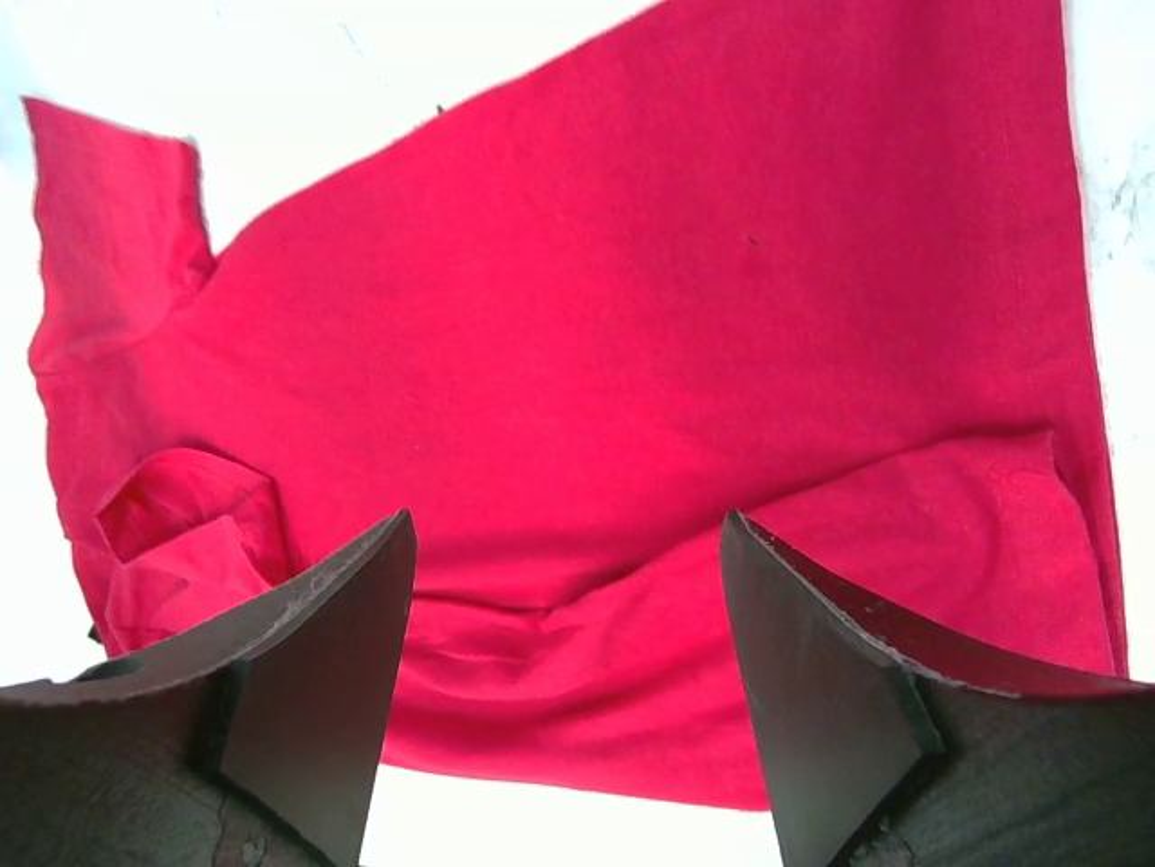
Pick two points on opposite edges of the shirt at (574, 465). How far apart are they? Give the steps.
Actual size ≈ 31.1 cm
Edges: (533, 70), (609, 792)
Size in pixels = √((609 − 533)² + (792 − 70)²) = 726 px
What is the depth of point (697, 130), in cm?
24.2
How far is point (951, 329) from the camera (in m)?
0.22
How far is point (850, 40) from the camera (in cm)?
21.4
